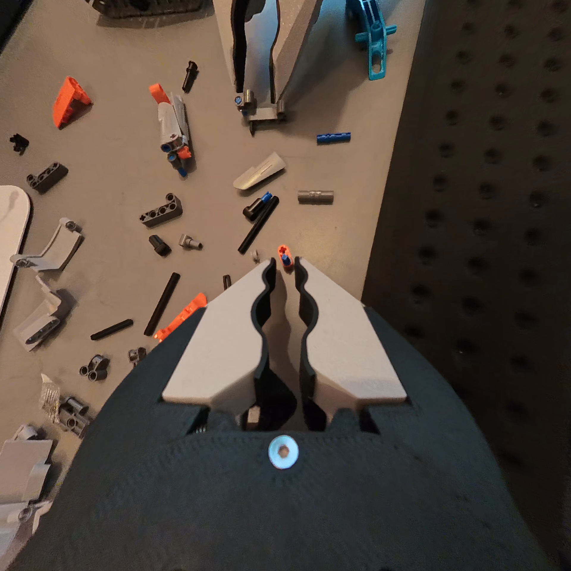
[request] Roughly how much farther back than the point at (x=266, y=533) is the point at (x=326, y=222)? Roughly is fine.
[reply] approximately 0.12 meters
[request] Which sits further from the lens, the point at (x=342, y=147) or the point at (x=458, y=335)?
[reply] the point at (x=342, y=147)
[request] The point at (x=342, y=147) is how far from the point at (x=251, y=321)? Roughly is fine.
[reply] approximately 0.15 meters
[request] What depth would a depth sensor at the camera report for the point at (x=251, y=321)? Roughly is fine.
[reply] approximately 0.09 meters
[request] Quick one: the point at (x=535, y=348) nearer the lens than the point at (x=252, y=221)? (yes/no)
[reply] yes
